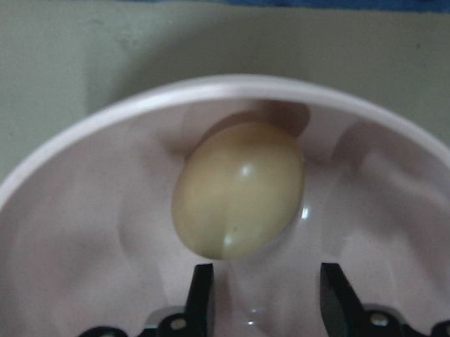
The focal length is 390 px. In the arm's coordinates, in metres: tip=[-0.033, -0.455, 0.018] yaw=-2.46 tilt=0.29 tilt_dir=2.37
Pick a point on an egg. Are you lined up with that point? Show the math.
Egg: pixel (238, 193)
Spot straight below the gripper: (262, 259)
Error right in the picture: about -0.010 m
Error up in the picture: about 0.051 m
Picture right, in the arm's axes = (cos(yaw), sin(yaw)) = (cos(-2.46), sin(-2.46)) = (-0.777, -0.630)
Picture up, in the arm's axes = (-sin(yaw), cos(yaw)) = (0.630, -0.777)
Move = error right * picture right + error up * picture up = -0.010 * (-0.777, -0.630) + 0.051 * (0.630, -0.777) = (0.040, -0.033) m
Goal = tip + move = (-0.033, -0.455) + (0.040, -0.033) = (0.007, -0.488) m
Length of the move = sqrt(0.040^2 + (-0.033)^2) = 0.052 m
Lined up (within 0.02 m)? 0.052 >= 0.02, so no
